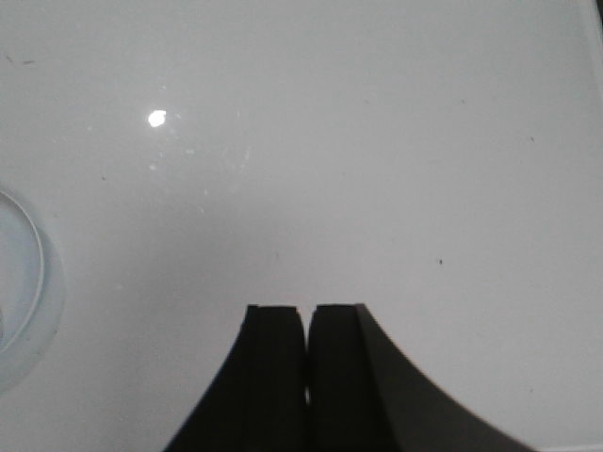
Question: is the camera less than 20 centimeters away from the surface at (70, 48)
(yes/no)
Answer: No

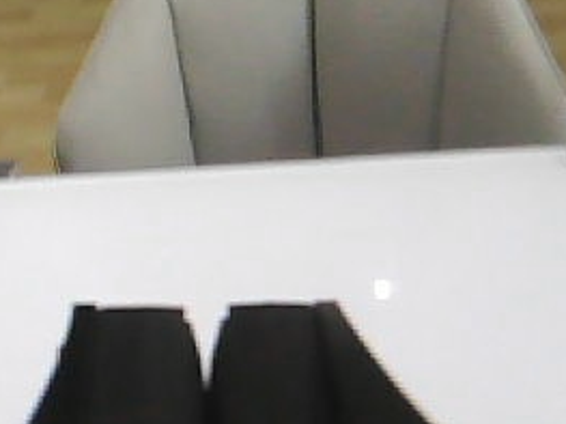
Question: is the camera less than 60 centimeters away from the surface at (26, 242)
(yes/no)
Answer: No

